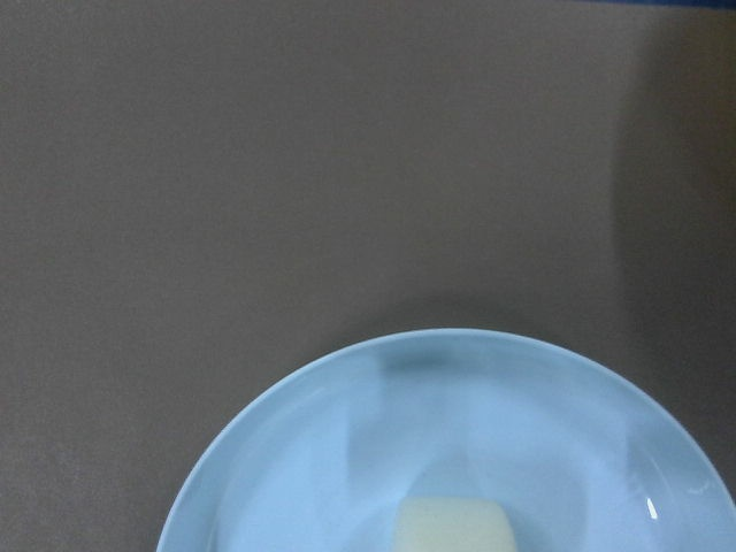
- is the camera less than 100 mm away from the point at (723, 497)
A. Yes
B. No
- B.
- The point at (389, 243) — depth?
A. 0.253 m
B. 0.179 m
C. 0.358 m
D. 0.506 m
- B.
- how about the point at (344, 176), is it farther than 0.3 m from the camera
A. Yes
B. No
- B.
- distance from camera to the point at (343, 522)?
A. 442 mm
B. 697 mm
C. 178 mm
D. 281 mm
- C.
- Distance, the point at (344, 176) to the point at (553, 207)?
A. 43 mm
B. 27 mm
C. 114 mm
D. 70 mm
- D.
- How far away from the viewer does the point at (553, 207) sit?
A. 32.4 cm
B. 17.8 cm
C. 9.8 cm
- B.
